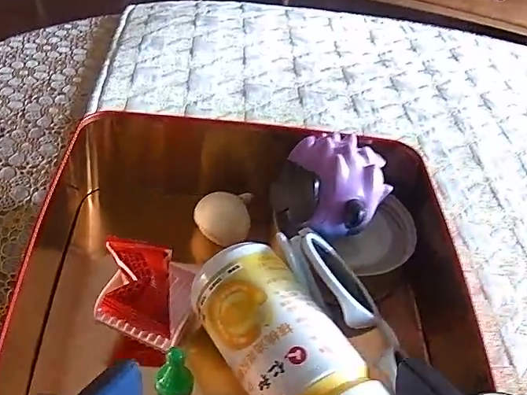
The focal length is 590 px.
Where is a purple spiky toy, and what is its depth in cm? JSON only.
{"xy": [352, 188], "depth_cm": 26.9}
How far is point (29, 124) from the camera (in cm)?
39.3
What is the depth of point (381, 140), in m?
0.31
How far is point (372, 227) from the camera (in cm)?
30.2
